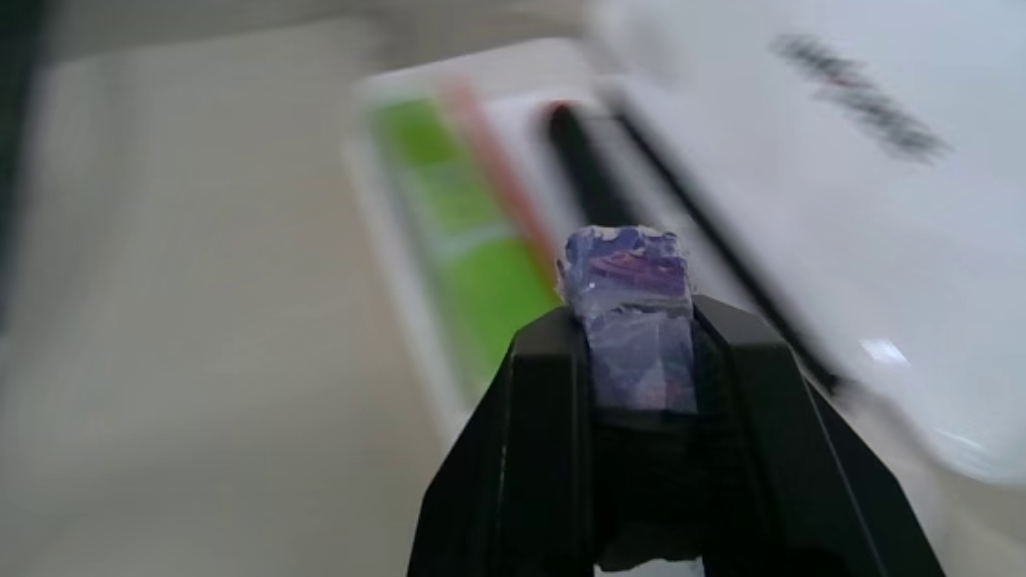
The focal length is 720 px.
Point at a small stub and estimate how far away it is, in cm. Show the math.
Pixel: (628, 310)
Edge pixels: (581, 323), (692, 317)
Size in the image = √((692 - 581)² + (323 - 317)²) = 111 px
Actual size ≈ 1.3 cm
Depth = focal length × actual size / size in the image = 720 × 1.3 / 111 = 8.4 cm
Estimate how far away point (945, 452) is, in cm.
18.1
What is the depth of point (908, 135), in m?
0.19
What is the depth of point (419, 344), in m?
0.20
